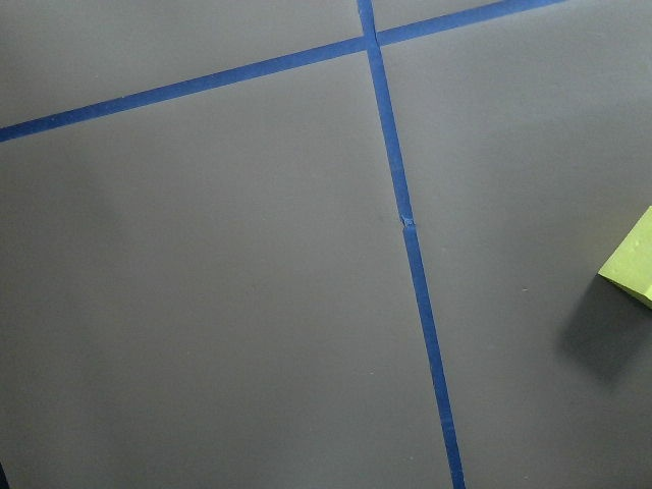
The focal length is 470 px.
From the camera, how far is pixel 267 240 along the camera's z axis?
1.195 ft

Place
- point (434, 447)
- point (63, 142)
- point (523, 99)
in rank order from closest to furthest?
1. point (523, 99)
2. point (63, 142)
3. point (434, 447)

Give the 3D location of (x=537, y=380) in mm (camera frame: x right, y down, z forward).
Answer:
(165, 104, 370)

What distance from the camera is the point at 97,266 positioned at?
37.5 centimetres

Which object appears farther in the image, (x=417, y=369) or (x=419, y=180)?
(x=417, y=369)

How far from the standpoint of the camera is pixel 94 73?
35.2 centimetres

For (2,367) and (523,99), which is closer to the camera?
(523,99)

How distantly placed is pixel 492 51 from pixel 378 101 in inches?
3.38

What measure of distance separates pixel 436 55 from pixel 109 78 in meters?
0.240

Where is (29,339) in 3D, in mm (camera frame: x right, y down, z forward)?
(-245, 76, 389)

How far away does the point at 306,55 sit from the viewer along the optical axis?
34.1 centimetres

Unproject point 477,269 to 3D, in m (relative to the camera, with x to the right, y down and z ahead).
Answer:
(0.114, 0.017, 0.359)

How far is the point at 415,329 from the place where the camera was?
1.211 ft

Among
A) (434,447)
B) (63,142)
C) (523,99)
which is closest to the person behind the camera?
(523,99)

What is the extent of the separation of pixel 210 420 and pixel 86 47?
0.305 meters

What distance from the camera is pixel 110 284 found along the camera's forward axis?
0.377 metres

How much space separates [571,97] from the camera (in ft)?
1.098

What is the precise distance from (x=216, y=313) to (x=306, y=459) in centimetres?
14.3

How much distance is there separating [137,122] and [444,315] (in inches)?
10.85

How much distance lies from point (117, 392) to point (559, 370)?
0.356 meters

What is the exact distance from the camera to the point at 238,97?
348 mm

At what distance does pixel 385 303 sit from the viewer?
14.44 inches

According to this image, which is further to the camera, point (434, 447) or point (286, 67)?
point (434, 447)
